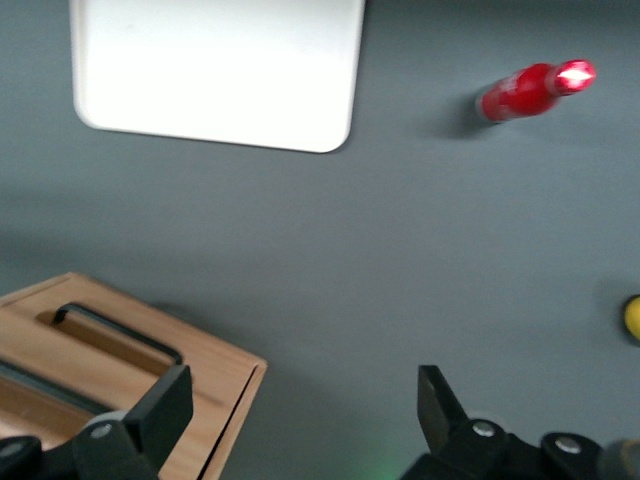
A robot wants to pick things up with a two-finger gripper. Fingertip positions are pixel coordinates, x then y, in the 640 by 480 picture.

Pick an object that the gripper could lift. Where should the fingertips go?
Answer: [[547, 60], [562, 106]]

